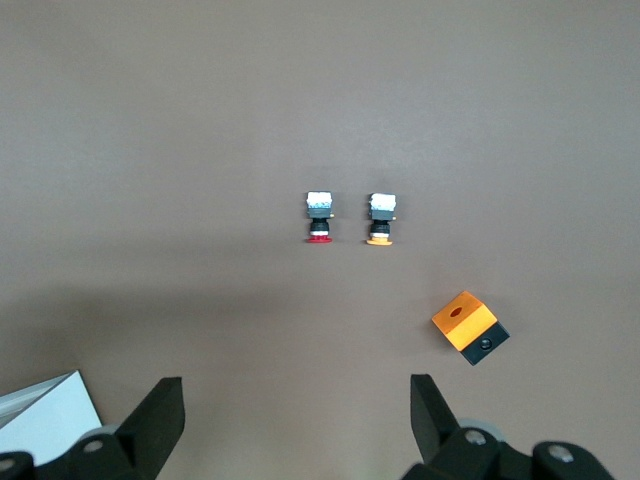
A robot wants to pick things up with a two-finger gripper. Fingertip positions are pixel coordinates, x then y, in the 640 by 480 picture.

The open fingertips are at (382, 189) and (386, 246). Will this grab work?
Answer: Yes

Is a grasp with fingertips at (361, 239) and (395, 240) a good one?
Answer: Yes

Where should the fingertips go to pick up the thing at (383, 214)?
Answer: [[362, 218], [398, 219]]

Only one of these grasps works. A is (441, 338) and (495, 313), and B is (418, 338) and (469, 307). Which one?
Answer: A

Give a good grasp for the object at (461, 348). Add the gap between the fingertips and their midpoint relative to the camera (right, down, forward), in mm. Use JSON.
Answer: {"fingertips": [[447, 348], [493, 309]], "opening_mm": 90, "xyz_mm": [222, 131, 579]}

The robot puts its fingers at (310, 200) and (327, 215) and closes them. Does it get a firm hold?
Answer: No

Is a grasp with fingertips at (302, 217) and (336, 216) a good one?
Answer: Yes

